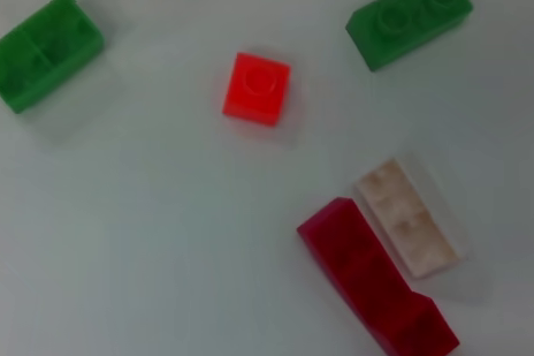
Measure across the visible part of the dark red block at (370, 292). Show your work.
Real span: about 1.6 cm
Edges: (351, 308), (398, 271)
Span in pixels = sqrt((398 - 351)^2 + (308 - 271)^2) = 60 px
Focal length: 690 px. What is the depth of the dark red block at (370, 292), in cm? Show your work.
Distance from the camera = focal length * real span / span in pixels = 690 * 1.6 / 60 = 18.4 cm
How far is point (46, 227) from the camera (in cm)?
19.4
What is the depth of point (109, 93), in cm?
20.0
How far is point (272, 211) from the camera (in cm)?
19.8
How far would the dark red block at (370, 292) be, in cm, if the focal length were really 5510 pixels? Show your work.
Distance from the camera = focal length * real span / span in pixels = 5510 * 1.6 / 60 = 146.9 cm
